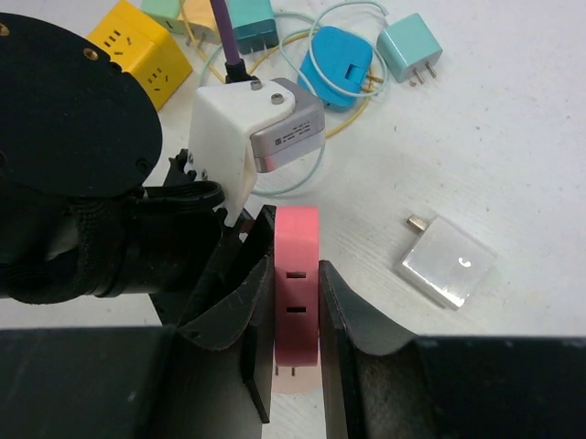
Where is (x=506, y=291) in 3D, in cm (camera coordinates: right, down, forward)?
(17.2, 5.5, 29.8)

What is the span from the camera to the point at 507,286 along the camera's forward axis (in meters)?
0.298

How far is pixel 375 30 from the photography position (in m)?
0.345

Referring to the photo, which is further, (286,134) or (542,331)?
(542,331)

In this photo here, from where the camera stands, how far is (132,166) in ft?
0.367

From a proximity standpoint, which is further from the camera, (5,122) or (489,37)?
(489,37)

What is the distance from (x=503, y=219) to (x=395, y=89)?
15.1cm

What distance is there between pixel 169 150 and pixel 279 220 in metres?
0.255

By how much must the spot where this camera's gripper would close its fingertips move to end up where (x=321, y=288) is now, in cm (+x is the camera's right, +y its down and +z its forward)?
(0.8, 0.1, -4.1)

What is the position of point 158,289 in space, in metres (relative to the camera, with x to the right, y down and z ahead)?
(-0.075, 0.034, 0.191)

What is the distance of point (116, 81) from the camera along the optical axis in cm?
11.1

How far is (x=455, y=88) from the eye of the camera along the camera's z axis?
0.329m

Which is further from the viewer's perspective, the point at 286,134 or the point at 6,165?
the point at 286,134

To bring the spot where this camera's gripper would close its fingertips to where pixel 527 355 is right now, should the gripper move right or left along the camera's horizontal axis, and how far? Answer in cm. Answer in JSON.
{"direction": "right", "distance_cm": 2.2}

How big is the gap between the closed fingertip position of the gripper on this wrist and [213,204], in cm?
5.2

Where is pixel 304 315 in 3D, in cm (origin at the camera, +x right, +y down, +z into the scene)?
(0.1, 3.1, 12.2)

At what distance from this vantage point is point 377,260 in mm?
311

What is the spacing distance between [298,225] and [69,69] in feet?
0.274

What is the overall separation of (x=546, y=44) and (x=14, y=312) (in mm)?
553

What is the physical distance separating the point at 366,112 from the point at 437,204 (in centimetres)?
10.6

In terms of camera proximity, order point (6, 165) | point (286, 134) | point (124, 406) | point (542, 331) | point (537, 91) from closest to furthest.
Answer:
point (124, 406)
point (6, 165)
point (286, 134)
point (542, 331)
point (537, 91)

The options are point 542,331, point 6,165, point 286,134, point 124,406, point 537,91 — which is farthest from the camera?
point 537,91

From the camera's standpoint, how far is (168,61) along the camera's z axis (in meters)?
0.319

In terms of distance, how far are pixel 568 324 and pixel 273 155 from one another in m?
0.285

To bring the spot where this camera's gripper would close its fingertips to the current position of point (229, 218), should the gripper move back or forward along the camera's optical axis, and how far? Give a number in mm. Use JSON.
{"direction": "forward", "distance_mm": 29}

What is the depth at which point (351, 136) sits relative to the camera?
1.084 ft

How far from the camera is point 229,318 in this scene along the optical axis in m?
0.085
